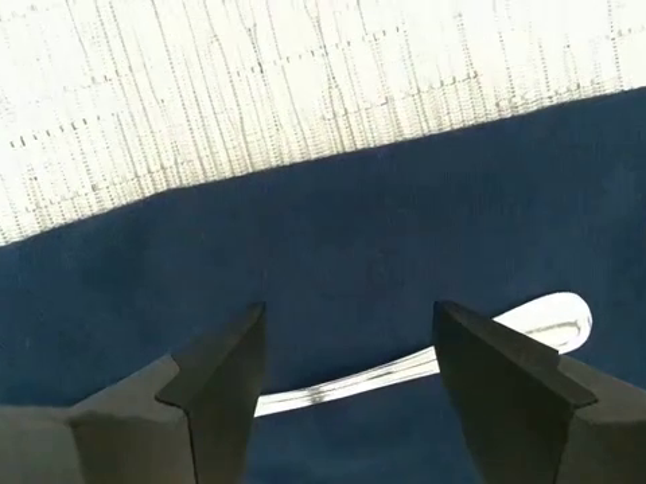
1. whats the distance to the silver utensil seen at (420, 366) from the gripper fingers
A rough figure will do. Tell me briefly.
Around 2 inches, I'd say.
